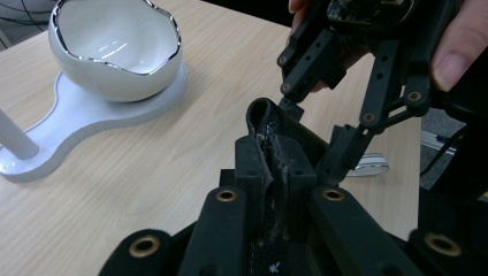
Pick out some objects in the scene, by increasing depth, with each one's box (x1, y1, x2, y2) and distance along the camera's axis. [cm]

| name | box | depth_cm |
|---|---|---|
| white curved stand | [0, 62, 186, 182] | 28.9 |
| white ceramic bowl | [48, 0, 182, 102] | 33.3 |

